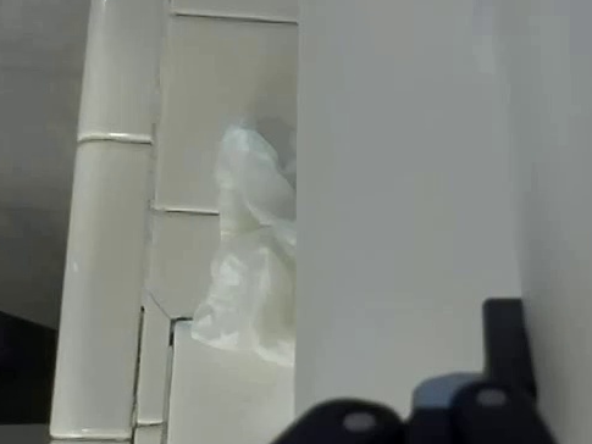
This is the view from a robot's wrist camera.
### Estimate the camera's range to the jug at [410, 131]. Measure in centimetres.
18.2 centimetres.

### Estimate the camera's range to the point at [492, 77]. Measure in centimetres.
18.0 centimetres.

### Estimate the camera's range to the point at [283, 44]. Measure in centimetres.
50.5 centimetres.

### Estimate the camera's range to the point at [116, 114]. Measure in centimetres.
49.8 centimetres.

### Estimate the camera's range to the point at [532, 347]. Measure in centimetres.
14.3 centimetres.

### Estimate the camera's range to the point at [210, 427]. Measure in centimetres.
46.7 centimetres.

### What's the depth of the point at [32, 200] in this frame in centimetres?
150.3 centimetres.

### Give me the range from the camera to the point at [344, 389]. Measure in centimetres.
16.9 centimetres.

